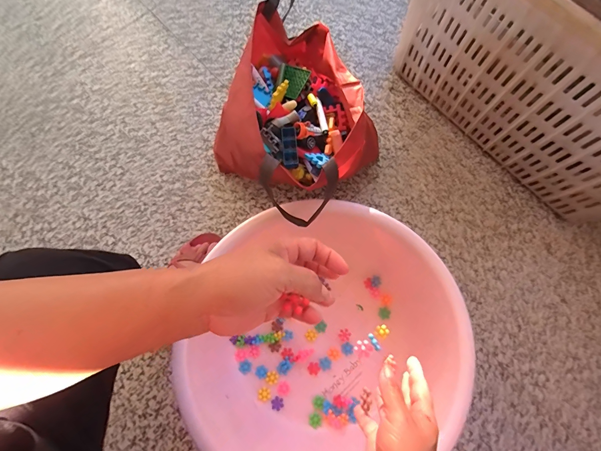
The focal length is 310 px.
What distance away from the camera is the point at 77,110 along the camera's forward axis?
0.829m

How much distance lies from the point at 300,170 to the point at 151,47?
0.656m

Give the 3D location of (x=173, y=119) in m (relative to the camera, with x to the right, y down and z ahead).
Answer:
(-0.332, -0.278, 0.817)

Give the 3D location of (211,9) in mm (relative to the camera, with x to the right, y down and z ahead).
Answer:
(-260, -630, 909)

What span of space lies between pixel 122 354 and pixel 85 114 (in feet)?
2.737

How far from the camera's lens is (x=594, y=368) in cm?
67.0

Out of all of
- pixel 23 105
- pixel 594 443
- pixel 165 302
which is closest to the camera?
pixel 165 302

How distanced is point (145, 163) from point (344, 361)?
670mm

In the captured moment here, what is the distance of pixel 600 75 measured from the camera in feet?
1.561

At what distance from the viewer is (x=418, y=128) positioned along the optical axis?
80.9 cm

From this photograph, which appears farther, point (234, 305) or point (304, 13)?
point (304, 13)

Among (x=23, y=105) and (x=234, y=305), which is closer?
(x=234, y=305)

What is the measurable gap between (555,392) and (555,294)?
8.04 inches

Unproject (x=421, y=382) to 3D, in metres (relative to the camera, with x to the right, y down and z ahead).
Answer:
(0.132, 0.172, 0.342)

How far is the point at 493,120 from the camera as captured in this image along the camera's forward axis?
2.215ft

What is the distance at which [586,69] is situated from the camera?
484 mm

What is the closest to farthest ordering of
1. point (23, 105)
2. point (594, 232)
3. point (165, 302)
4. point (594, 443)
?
1. point (165, 302)
2. point (594, 443)
3. point (594, 232)
4. point (23, 105)

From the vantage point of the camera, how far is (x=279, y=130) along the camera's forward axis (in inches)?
21.37

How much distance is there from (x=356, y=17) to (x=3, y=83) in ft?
3.274

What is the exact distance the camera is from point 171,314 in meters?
0.222

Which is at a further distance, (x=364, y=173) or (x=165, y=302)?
(x=364, y=173)

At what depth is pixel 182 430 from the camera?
636 millimetres

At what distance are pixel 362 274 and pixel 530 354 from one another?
1.281 feet
